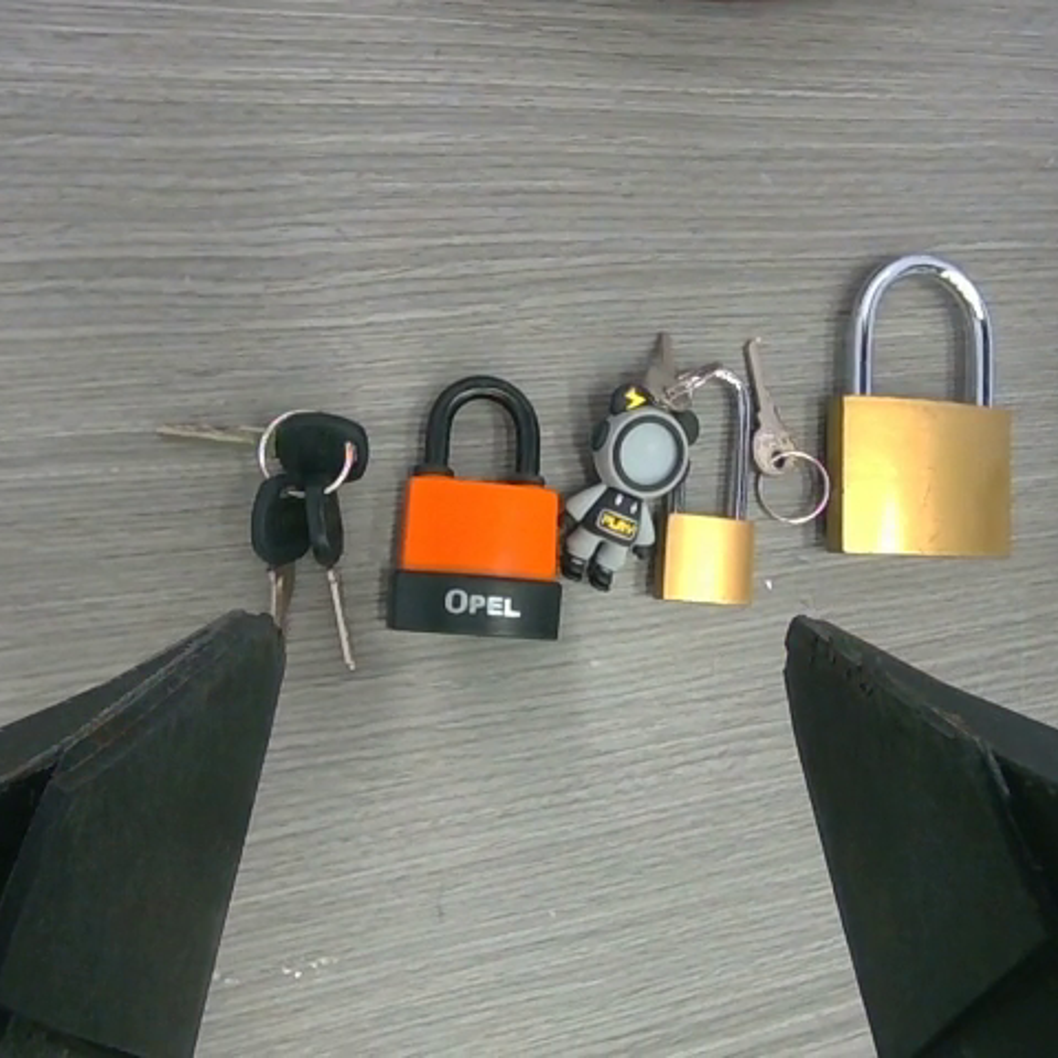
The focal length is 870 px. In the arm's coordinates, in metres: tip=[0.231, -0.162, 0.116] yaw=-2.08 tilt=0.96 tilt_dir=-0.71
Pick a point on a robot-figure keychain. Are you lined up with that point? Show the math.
Robot-figure keychain: pixel (624, 474)
Where the gripper would land if lowered straight down: (451, 620)
Gap right in the image ≈ 0.049 m
Gap up in the image ≈ 0.040 m
Image right, in the arm's axes = (cos(yaw), sin(yaw)) = (cos(-2.08), sin(-2.08)) = (-0.487, -0.873)
Image up, in the arm's axes = (-sin(yaw), cos(yaw)) = (0.873, -0.487)
Move = gap right × image right + gap up × image up = 0.049 × (-0.487, -0.873) + 0.040 × (0.873, -0.487) = (0.011, -0.062) m
Target = tip + move = (0.231, -0.162) + (0.011, -0.062) = (0.242, -0.224) m
Distance to move = √(0.011² + (-0.062)²) = 0.063 m
Lined up (within 0.02 m)? 0.063 ≥ 0.02, so no
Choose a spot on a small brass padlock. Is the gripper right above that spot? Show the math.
Small brass padlock: pixel (704, 552)
Where the gripper would land if lowered straight down: (451, 620)
Gap right in the image ≈ 0.077 m
Gap up in the image ≈ 0.019 m
Image right, in the arm's axes = (cos(yaw), sin(yaw)) = (cos(-2.08), sin(-2.08)) = (-0.487, -0.873)
Image up, in the arm's axes = (-sin(yaw), cos(yaw)) = (0.873, -0.487)
Move = gap right × image right + gap up × image up = 0.077 × (-0.487, -0.873) + 0.019 × (0.873, -0.487) = (-0.021, -0.076) m
Target = tip + move = (0.231, -0.162) + (-0.021, -0.076) = (0.210, -0.238) m
Distance to move = √((-0.021)² + (-0.076)²) = 0.079 m
Lined up (within 0.02 m)? 0.079 ≥ 0.02, so no
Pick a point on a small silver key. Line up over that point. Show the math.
Small silver key: pixel (768, 413)
Where the gripper would land if lowered straight down: (451, 620)
Gap right in the image ≈ 0.104 m
Gap up in the image ≈ 0.064 m
Image right, in the arm's axes = (cos(yaw), sin(yaw)) = (cos(-2.08), sin(-2.08)) = (-0.487, -0.873)
Image up, in the arm's axes = (-sin(yaw), cos(yaw)) = (0.873, -0.487)
Move = gap right × image right + gap up × image up = 0.104 × (-0.487, -0.873) + 0.064 × (0.873, -0.487) = (0.005, -0.122) m
Target = tip + move = (0.231, -0.162) + (0.005, -0.122) = (0.236, -0.284) m
Distance to move = √(0.005² + (-0.122)²) = 0.122 m
Lined up before moving (within 0.02 m)? 0.122 ≥ 0.02, so no
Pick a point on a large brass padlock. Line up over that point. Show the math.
Large brass padlock: pixel (920, 468)
Where the gripper would land if lowered straight down: (451, 620)
Gap right in the image ≈ 0.151 m
Gap up in the image ≈ 0.046 m
Image right, in the arm's axes = (cos(yaw), sin(yaw)) = (cos(-2.08), sin(-2.08)) = (-0.487, -0.873)
Image up, in the arm's axes = (-sin(yaw), cos(yaw)) = (0.873, -0.487)
Move = gap right × image right + gap up × image up = 0.151 × (-0.487, -0.873) + 0.046 × (0.873, -0.487) = (-0.033, -0.154) m
Target = tip + move = (0.231, -0.162) + (-0.033, -0.154) = (0.198, -0.316) m
Distance to move = √((-0.033)² + (-0.154)²) = 0.157 m
Lined up before moving (within 0.02 m)? 0.157 ≥ 0.02, so no
